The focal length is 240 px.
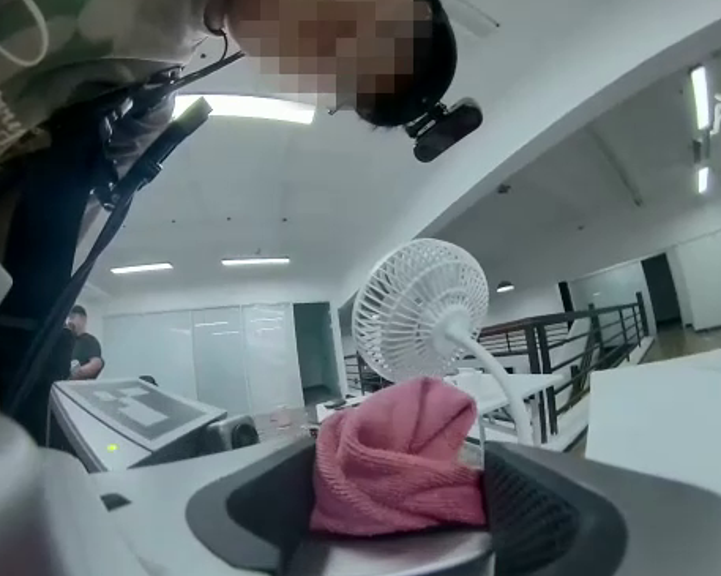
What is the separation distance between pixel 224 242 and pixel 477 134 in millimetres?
4867

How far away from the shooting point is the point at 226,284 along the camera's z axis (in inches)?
193.29

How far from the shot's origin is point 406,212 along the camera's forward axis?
9.097 ft

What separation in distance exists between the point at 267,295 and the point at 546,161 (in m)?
5.720

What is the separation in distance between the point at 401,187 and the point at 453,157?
3.174ft

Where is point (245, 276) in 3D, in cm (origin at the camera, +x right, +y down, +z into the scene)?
(-251.7, -27.5, 510.1)

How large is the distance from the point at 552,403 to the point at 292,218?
4.619 m

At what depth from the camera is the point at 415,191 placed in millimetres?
2574

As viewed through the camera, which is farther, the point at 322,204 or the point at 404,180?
the point at 322,204

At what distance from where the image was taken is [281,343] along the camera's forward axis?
16.358 ft

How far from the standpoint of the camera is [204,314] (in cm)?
462.6

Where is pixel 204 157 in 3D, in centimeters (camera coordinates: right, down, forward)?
(-210.3, -175.8, 280.4)

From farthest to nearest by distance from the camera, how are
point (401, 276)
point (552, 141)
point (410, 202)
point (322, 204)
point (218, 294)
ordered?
point (218, 294)
point (322, 204)
point (410, 202)
point (552, 141)
point (401, 276)

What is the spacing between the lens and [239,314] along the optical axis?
4.875 metres

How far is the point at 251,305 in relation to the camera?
500.7 cm

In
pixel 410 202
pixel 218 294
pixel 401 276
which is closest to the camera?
pixel 401 276

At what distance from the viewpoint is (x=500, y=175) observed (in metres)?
1.571

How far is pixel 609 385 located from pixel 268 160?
3.857 meters

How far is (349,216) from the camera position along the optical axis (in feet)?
14.635

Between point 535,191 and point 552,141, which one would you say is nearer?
point 552,141

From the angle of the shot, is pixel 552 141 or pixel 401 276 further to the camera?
pixel 552 141

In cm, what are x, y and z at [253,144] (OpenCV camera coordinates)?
(-139.8, -183.2, 279.5)

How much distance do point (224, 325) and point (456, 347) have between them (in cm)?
542.4
